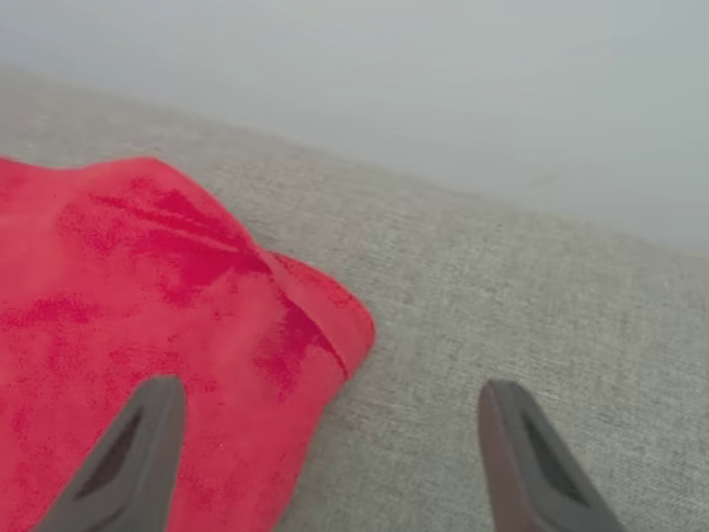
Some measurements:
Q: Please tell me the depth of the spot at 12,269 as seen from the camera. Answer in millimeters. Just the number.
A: 217
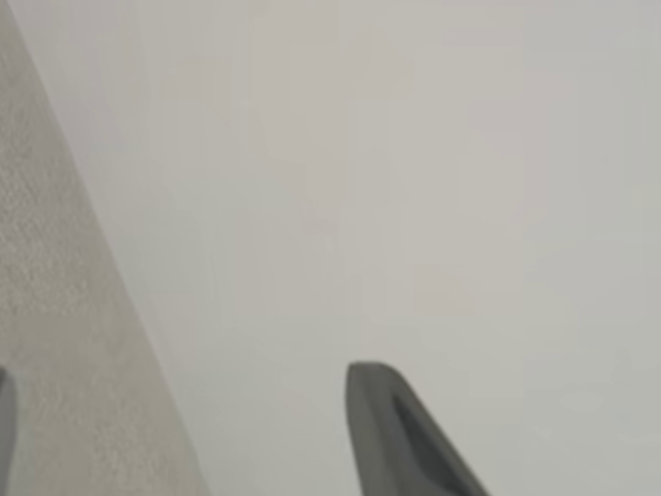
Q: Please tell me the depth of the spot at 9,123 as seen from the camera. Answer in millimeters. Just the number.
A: 346
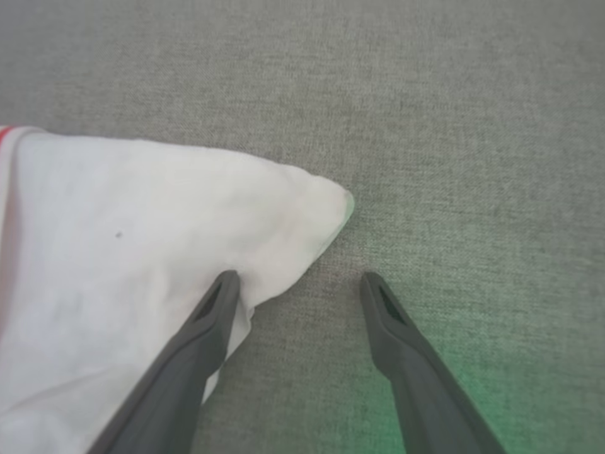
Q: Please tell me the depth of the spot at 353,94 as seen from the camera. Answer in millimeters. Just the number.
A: 141
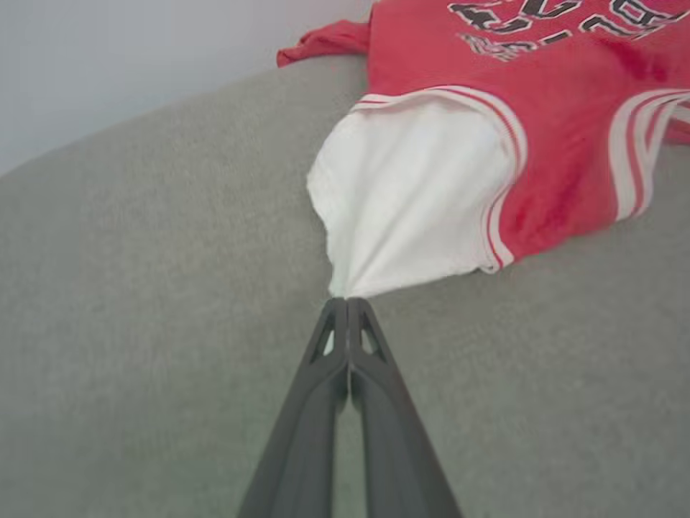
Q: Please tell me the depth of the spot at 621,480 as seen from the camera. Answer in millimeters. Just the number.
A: 151
